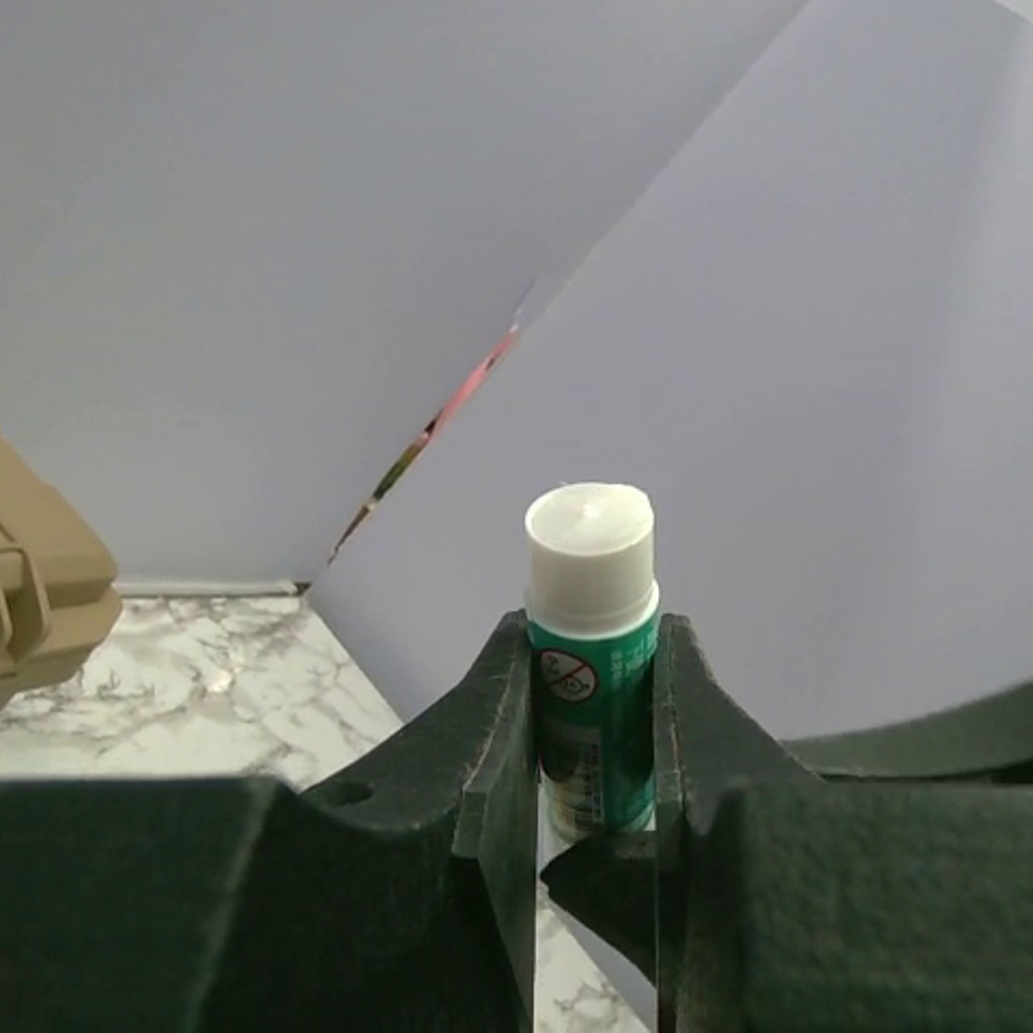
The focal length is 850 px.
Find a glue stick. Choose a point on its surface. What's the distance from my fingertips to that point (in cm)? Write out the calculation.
Where the fingertips would meet: pixel (603, 634), depth ≈ 14.9 cm
Glue stick: pixel (595, 590), depth ≈ 11.3 cm
Ahead = object depth − fingertip depth = 11.3 − 14.9 = -3.6 cm
Right of the fingertips ≈ 0.0 cm
Down from the fingertips ≈ -1.0 cm
Straight-line distance = √(ahead² + right² + down²) = √((-3.6)² + 0.0² + (-1.0)²) = 3.7 cm
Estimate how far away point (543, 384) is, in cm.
93.4
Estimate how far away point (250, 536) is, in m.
0.88
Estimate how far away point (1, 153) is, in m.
0.47
